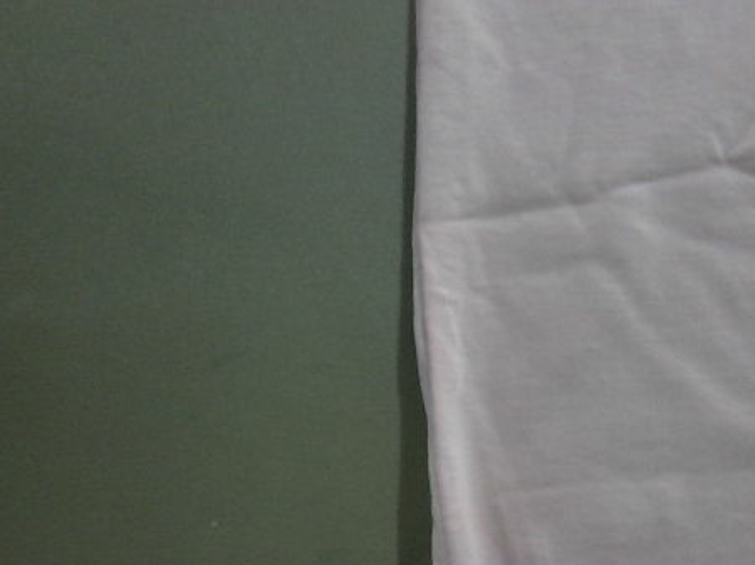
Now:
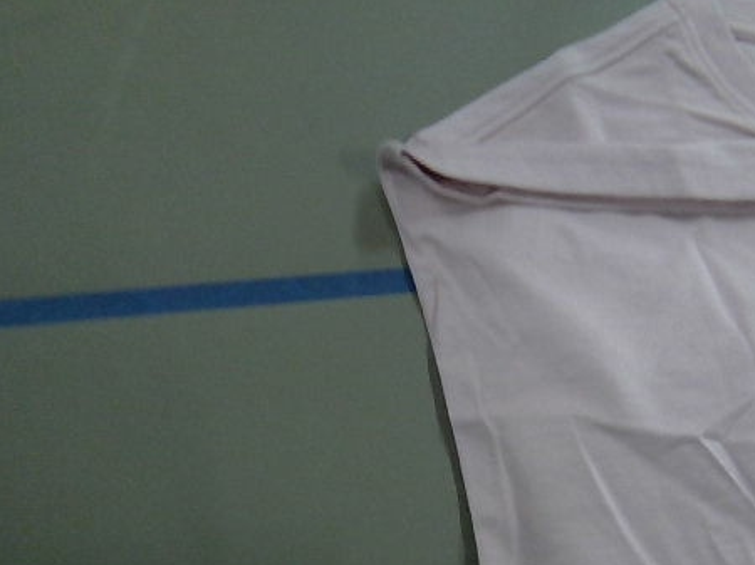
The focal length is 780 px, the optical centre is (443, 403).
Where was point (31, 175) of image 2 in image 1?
out of view
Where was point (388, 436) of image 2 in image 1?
out of view
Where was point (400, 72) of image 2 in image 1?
out of view
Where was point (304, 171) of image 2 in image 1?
out of view
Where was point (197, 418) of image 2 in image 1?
out of view
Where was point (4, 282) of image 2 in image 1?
out of view
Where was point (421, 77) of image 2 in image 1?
out of view
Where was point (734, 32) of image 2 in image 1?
out of view
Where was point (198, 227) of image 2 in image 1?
out of view
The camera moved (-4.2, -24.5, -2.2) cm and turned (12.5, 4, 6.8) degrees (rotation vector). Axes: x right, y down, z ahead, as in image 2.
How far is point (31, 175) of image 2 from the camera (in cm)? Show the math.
Same point in image 1: out of view, so can't triangulate
Estimated depth: about 26.4 cm
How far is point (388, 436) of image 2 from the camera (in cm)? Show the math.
Same point in image 1: out of view, so can't triangulate
Estimated depth: about 25.5 cm
